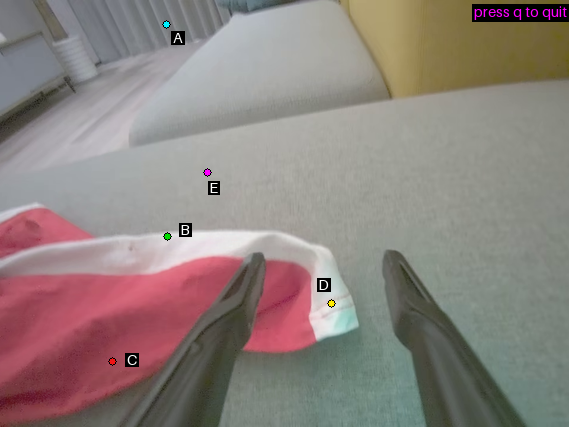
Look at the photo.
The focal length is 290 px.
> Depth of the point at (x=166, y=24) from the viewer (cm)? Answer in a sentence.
It's about 348.0 centimetres away.
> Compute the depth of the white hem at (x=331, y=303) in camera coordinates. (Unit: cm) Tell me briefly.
Around 14.4 centimetres.
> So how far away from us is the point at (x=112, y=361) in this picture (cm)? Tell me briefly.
About 16.0 centimetres from the camera.
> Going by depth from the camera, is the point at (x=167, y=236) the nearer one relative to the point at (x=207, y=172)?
Yep
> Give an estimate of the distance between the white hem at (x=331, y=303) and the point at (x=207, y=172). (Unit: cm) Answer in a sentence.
That's roughly 22.8 centimetres.
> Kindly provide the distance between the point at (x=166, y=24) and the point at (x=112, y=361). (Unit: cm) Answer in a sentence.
That's roughly 413.7 centimetres.
